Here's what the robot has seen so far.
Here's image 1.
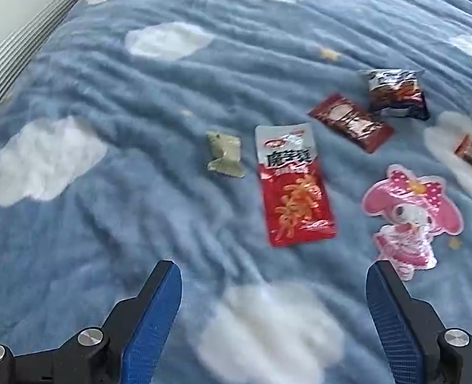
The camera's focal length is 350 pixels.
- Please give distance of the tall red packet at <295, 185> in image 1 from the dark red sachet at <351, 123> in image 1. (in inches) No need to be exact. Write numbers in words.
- four inches
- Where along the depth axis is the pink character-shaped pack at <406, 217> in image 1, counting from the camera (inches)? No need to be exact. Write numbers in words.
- twelve inches
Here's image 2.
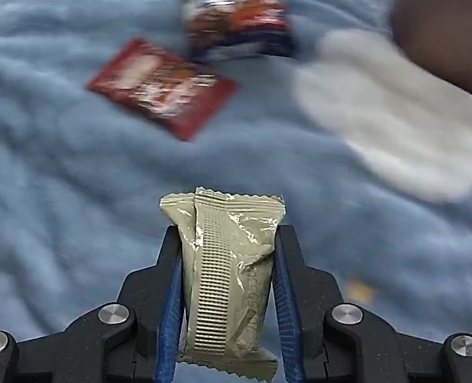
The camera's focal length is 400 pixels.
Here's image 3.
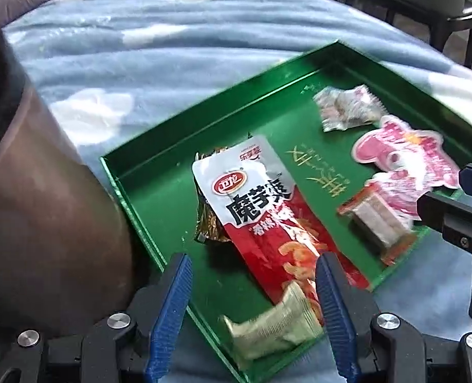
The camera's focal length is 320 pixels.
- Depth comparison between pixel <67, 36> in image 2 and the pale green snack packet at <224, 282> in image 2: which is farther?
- pixel <67, 36> in image 2
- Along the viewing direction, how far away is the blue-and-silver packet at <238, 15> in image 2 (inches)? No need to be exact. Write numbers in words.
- nine inches
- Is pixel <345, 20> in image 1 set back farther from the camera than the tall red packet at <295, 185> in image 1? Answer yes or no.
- yes
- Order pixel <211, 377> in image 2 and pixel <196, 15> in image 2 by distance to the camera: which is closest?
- pixel <211, 377> in image 2
